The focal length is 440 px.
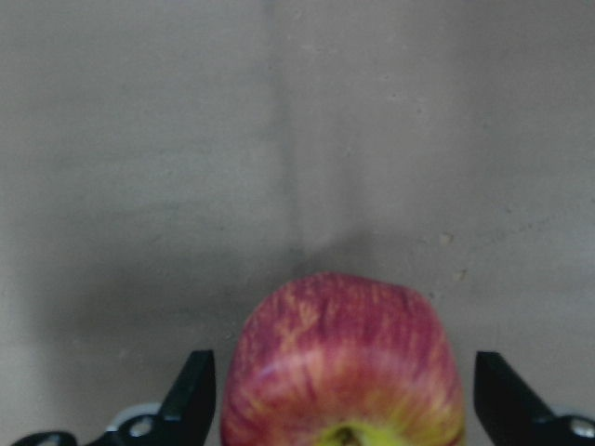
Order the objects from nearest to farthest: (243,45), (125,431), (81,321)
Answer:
1. (125,431)
2. (243,45)
3. (81,321)

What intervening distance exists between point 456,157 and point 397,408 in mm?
79

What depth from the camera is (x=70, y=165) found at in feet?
0.465

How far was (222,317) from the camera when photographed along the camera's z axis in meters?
0.151

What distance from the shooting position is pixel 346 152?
0.138 meters

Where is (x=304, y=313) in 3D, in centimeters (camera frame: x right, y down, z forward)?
(0.0, 2.4, 11.4)

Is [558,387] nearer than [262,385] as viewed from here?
No

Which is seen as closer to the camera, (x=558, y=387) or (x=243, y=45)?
(x=243, y=45)

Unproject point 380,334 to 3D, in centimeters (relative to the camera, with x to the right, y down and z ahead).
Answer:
(1.8, 2.8, 10.7)

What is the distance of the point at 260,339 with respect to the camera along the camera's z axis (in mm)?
113

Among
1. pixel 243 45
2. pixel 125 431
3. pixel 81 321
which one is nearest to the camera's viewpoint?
pixel 125 431

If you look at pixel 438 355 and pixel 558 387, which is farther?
pixel 558 387

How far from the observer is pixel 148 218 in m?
0.144

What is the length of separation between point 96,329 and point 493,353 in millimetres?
133

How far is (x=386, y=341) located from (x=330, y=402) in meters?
0.020

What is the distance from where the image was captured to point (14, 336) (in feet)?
0.509

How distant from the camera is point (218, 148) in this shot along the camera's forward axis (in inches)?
5.47

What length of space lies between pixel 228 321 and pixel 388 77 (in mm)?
97

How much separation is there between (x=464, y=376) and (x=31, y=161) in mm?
166

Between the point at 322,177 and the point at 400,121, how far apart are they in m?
0.030

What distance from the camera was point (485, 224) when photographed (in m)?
0.142

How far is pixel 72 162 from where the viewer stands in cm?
14.1

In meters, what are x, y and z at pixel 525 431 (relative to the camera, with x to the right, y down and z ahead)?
(0.053, 0.050, 0.103)
